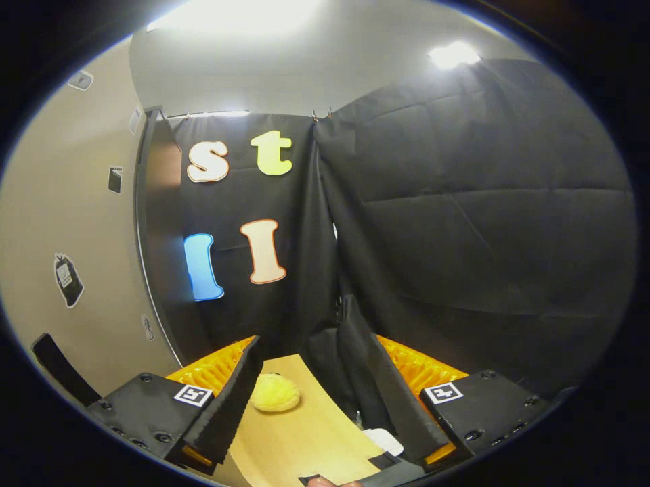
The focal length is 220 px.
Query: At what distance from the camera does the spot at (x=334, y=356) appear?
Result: about 94.5 cm
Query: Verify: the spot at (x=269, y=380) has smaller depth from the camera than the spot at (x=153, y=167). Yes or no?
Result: no
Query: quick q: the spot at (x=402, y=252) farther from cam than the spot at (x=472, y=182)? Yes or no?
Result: yes
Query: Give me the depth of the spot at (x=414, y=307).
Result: about 65.6 cm
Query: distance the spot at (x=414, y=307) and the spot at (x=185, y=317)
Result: about 67.7 cm
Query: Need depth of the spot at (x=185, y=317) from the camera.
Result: about 40.9 cm
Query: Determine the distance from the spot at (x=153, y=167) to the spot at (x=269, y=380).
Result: about 70.9 cm
